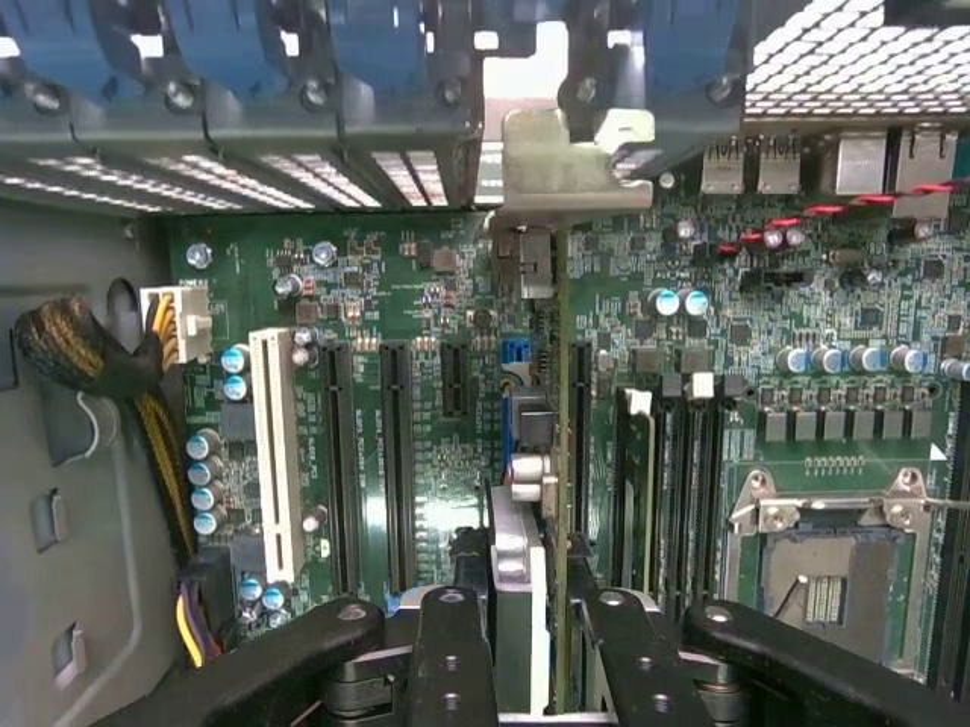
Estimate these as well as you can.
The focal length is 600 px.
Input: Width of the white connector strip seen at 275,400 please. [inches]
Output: 0.5
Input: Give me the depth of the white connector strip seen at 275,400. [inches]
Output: 7.7
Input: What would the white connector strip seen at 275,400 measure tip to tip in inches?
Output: 3.4
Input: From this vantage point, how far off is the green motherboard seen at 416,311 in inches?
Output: 8.0
